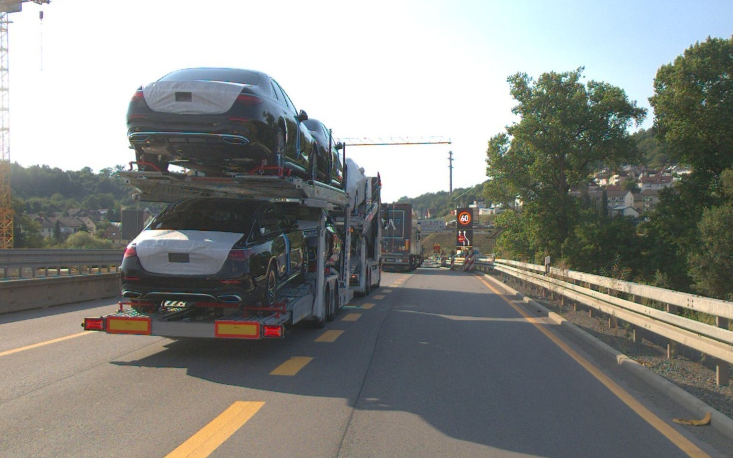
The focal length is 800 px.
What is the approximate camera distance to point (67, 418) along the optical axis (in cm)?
683

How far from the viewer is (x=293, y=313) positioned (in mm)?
11404

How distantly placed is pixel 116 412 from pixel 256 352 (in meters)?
3.15

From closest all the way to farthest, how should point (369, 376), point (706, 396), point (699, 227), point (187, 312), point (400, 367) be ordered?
point (706, 396)
point (369, 376)
point (400, 367)
point (187, 312)
point (699, 227)

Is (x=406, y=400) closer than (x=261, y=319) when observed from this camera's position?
Yes

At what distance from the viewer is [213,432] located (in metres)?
6.42

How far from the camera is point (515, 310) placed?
18930mm

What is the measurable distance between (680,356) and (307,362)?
521 cm

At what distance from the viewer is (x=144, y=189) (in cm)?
1192

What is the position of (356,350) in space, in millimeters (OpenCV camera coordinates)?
(-142, 1635, 11300)

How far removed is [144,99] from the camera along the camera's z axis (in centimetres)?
977

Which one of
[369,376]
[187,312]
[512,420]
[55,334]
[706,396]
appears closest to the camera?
[512,420]

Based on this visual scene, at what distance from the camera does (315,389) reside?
826 cm

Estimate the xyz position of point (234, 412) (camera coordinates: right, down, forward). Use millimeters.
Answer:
(-1174, 1560, 7173)

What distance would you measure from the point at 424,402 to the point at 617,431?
1893mm

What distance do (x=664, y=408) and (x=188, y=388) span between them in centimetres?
477

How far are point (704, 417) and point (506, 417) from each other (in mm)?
1790

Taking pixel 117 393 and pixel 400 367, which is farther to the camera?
pixel 400 367

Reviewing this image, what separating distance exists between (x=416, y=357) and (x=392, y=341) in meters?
1.83

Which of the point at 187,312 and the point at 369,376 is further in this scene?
the point at 187,312

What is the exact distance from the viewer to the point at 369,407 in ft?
24.5

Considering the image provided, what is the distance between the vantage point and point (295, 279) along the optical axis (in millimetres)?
13470

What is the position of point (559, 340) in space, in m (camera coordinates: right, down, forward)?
(3.18, 1.75, 12.98)
